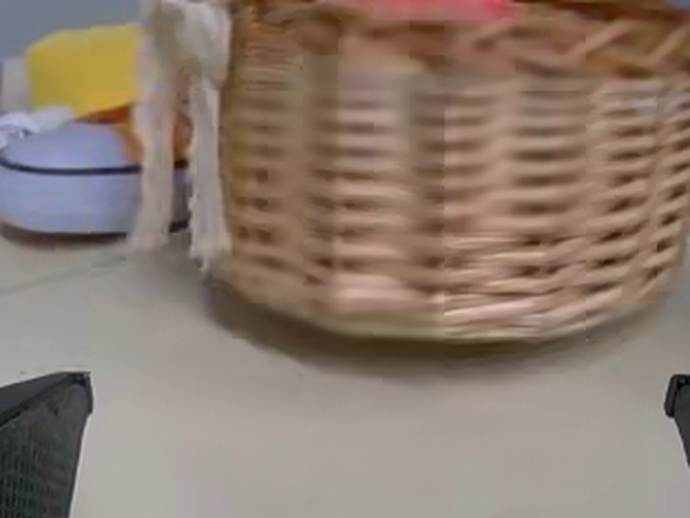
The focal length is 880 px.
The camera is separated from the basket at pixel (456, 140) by nine inches.
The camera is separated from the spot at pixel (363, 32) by nine inches.
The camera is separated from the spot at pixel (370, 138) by ten inches.
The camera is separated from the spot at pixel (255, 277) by eleven inches.
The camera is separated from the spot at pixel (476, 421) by eleven inches.
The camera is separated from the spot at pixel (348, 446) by eleven inches.
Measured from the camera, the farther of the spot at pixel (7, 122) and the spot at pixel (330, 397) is the spot at pixel (7, 122).
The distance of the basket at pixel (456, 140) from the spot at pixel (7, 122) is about twelve inches.
